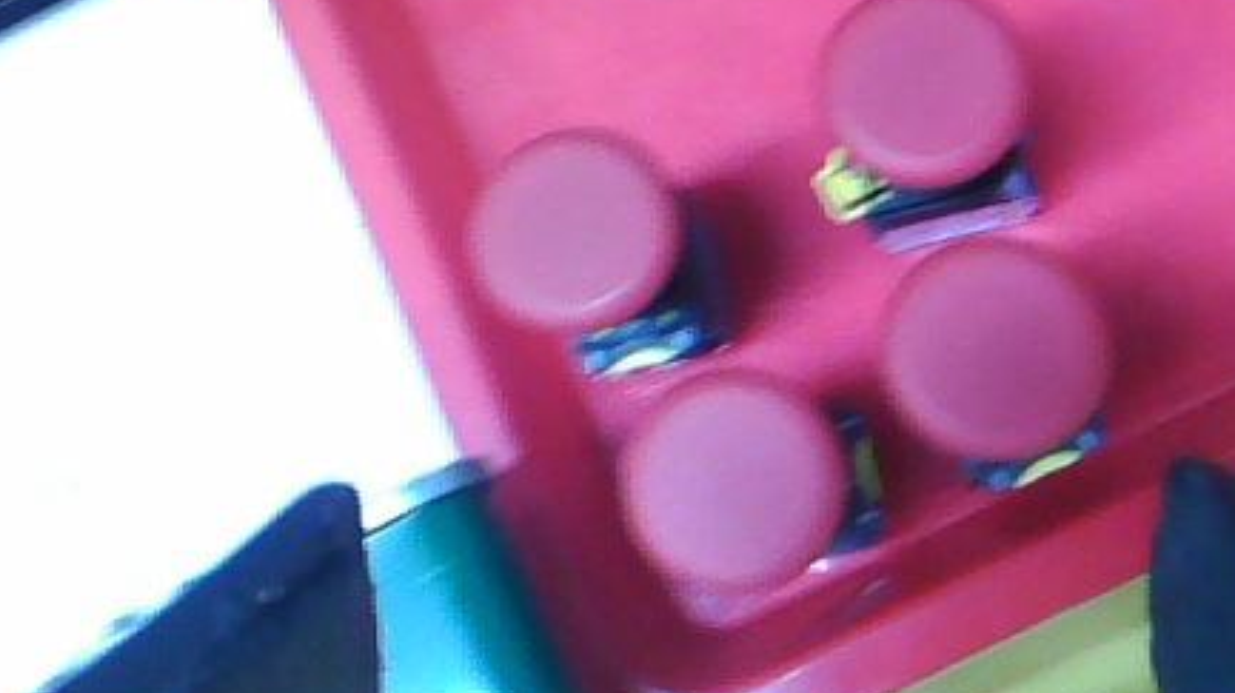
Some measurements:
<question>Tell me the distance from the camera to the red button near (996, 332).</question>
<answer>The estimated depth of the red button near (996, 332) from the camera is 23.7cm.</answer>
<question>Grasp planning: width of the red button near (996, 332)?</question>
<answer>Width-wise, the red button near (996, 332) comes in at 3.8cm.</answer>
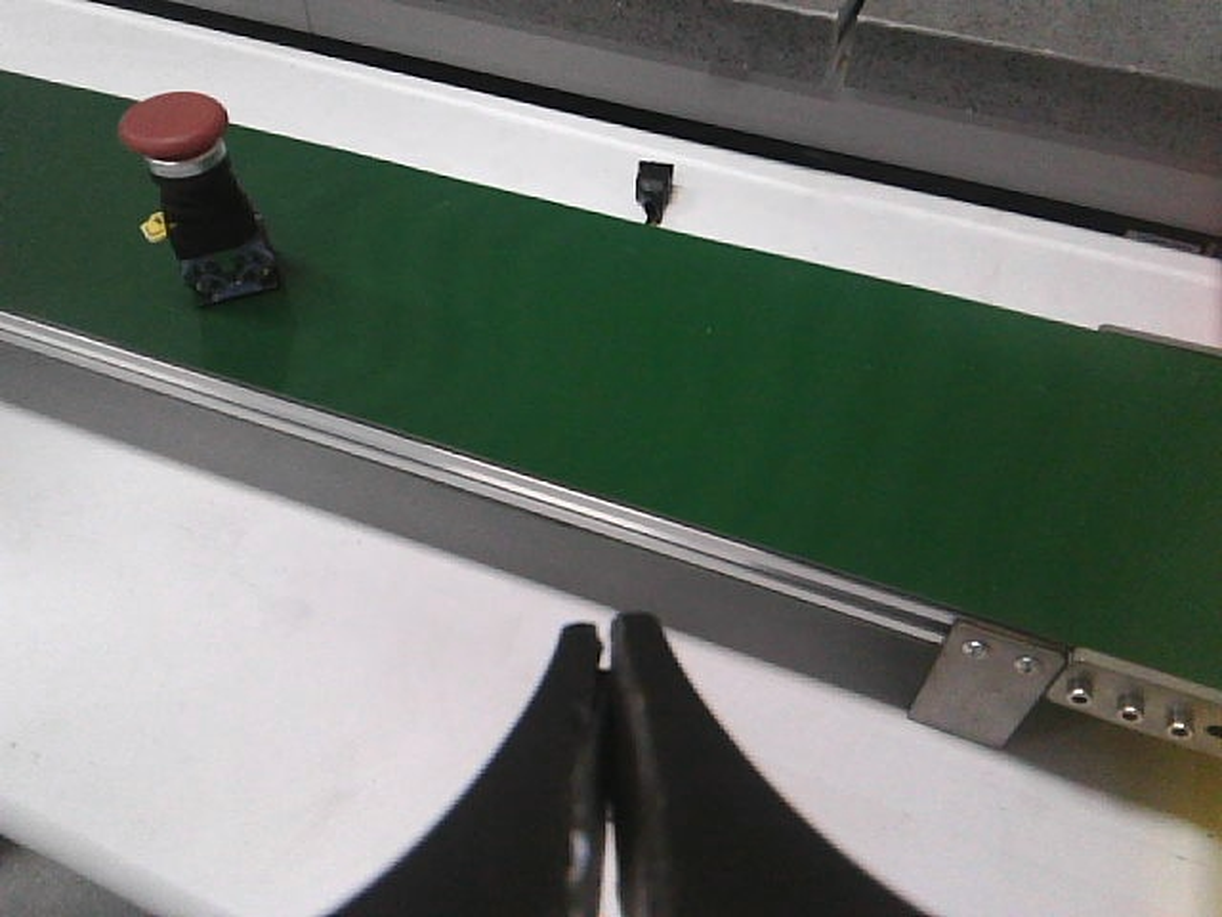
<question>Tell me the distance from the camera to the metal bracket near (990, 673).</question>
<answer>The estimated depth of the metal bracket near (990, 673) from the camera is 30.0cm.</answer>
